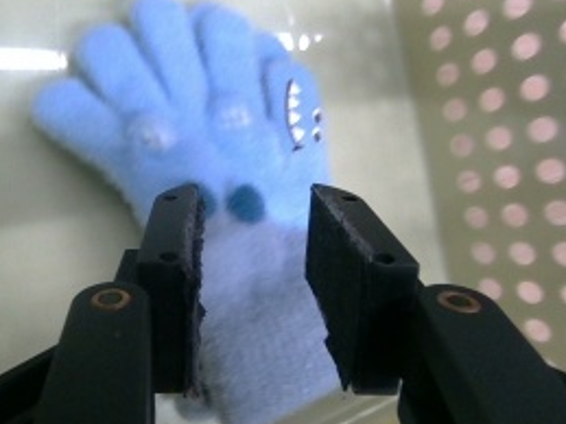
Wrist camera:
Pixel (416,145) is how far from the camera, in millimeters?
222 mm
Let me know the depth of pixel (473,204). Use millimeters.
208 mm
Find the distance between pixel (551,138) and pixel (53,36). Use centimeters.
17.3 cm
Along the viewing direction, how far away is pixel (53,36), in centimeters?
14.2 cm
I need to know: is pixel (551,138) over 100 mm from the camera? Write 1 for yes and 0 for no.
1
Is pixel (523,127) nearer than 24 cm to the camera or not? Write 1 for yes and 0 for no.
1
